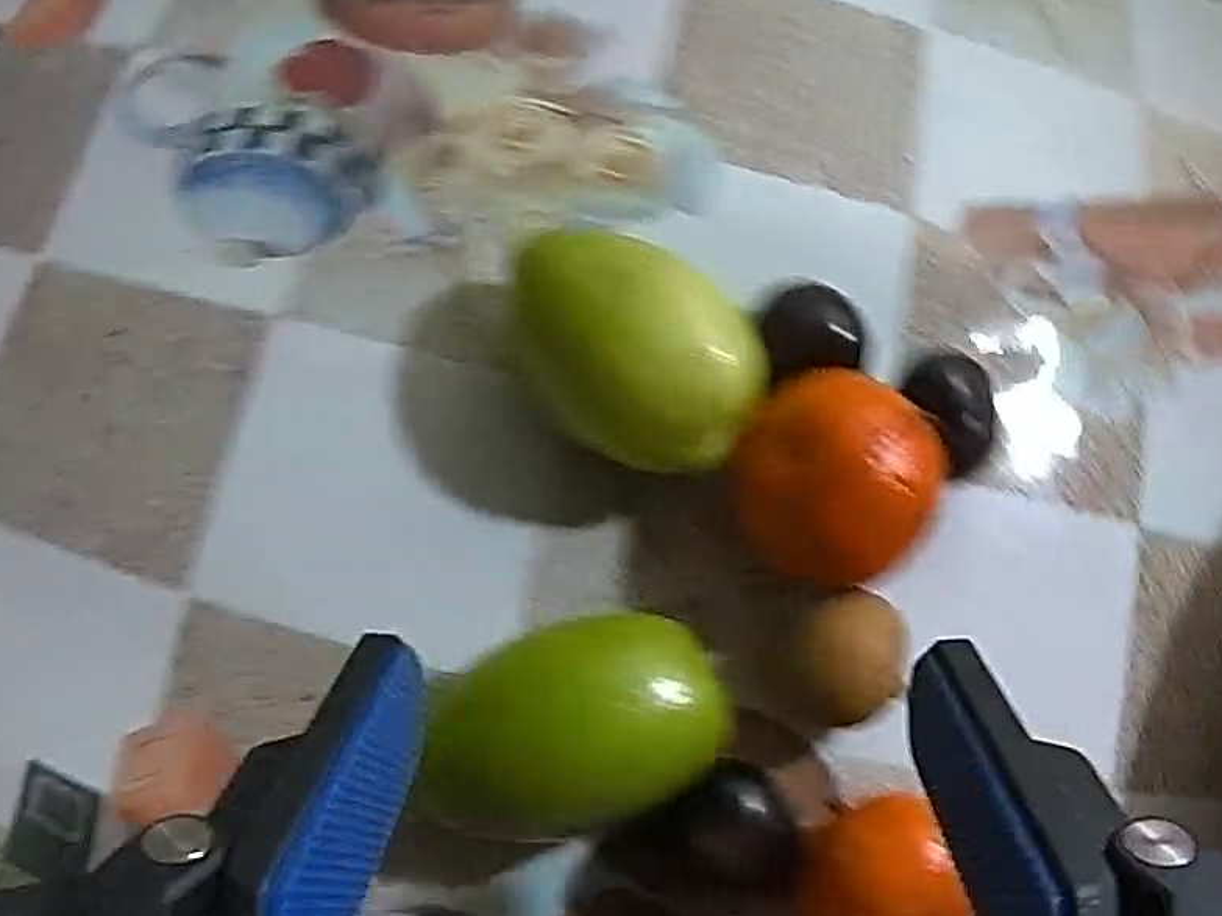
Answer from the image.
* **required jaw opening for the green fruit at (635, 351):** 0.049 metres.
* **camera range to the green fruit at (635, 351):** 0.165 metres.
